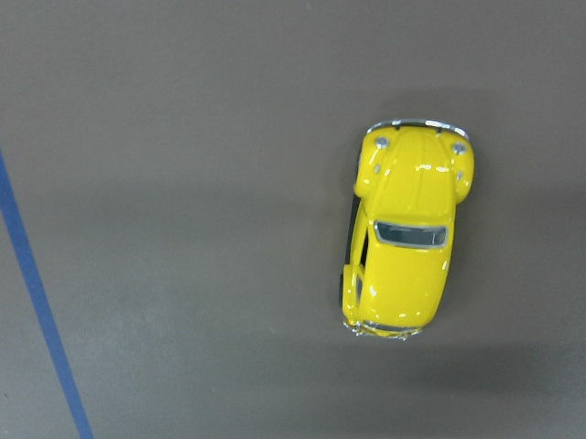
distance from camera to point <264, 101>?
19.0 centimeters
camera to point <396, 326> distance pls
19.9 centimeters
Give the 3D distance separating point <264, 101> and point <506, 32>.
10.4 centimeters
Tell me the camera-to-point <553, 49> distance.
17.3 centimeters
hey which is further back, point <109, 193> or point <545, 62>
point <109, 193>
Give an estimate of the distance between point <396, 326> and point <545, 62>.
13.1 centimeters
